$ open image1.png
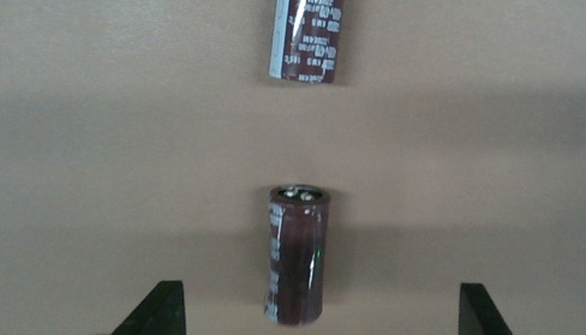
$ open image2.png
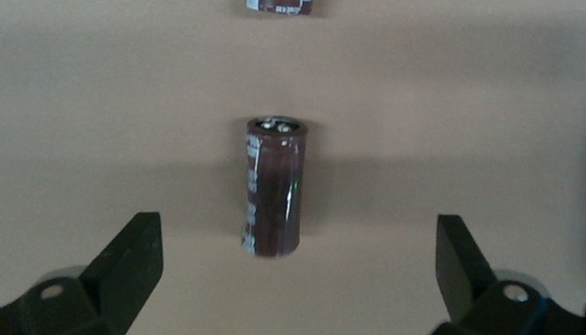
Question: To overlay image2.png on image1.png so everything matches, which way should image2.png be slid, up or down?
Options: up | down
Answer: down

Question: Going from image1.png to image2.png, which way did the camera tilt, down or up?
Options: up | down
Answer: down

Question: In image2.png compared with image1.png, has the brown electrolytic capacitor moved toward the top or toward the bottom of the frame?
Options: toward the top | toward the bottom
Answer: toward the top

